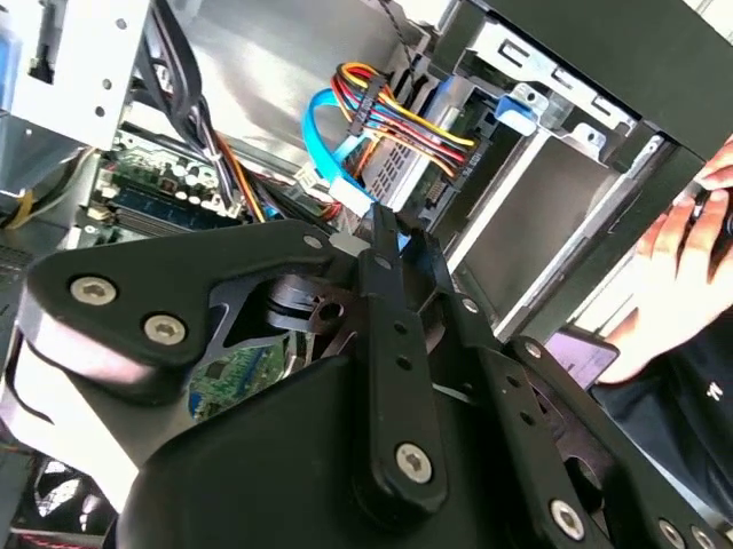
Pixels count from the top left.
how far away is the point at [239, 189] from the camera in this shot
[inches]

10.8 inches from the camera.

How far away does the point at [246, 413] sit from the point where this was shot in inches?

Approximately 2.7 inches.

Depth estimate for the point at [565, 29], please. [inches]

The point at [565, 29] sits about 6.1 inches away.

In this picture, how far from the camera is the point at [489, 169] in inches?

7.9 inches.

